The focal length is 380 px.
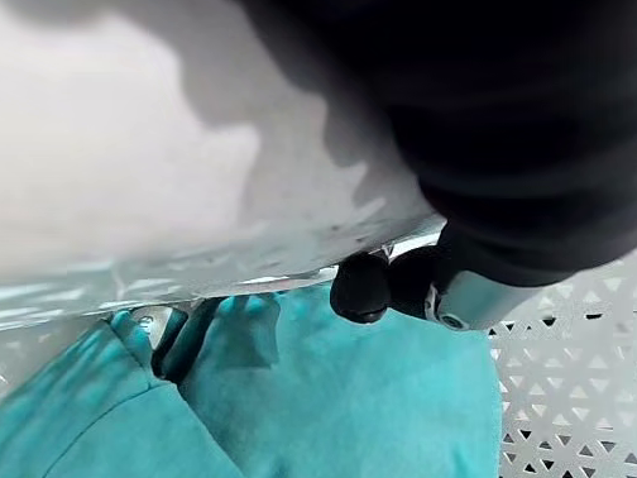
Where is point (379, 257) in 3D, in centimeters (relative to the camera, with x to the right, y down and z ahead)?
(1.9, 0.6, 11.8)

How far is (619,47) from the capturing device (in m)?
0.040

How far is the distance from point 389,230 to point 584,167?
0.046m

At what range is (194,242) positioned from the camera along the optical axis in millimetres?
63

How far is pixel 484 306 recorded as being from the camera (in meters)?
0.087

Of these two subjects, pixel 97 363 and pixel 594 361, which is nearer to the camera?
pixel 97 363

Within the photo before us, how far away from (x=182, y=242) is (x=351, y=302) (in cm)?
6.3

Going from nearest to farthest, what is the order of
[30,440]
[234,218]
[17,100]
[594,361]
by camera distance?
[17,100]
[234,218]
[30,440]
[594,361]

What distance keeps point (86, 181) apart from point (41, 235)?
11 mm

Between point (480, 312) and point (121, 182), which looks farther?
point (480, 312)

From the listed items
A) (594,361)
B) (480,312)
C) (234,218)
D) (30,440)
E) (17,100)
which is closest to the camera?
(17,100)

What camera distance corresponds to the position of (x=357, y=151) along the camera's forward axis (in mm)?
64

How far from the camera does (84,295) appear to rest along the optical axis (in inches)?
3.03

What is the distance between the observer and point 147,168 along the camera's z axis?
0.052 meters

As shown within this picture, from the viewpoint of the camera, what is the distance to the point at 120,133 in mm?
49

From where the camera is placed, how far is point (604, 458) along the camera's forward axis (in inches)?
7.61

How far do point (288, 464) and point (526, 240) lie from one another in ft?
0.370

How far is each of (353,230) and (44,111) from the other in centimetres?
5.7

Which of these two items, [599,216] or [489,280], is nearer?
[599,216]

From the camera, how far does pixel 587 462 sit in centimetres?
20.0

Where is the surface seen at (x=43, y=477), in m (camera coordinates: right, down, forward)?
(-0.097, 0.083, 0.126)

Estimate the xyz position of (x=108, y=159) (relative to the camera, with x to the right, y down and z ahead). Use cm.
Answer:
(-2.7, -1.0, 4.9)

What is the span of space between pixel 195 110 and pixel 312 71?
0.65 inches
